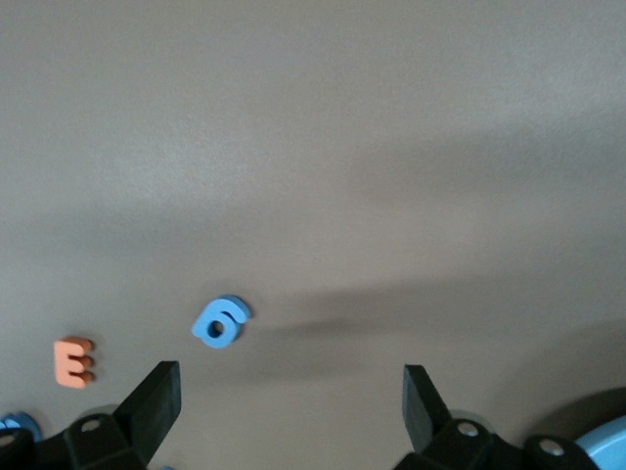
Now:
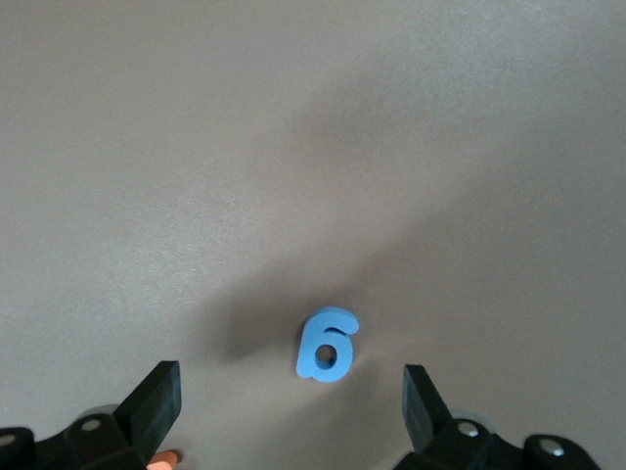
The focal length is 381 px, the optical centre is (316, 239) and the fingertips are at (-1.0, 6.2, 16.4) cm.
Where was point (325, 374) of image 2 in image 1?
[212, 341]
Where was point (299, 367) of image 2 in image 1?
[194, 328]
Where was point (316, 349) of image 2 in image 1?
[210, 321]
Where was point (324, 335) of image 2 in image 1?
[219, 314]
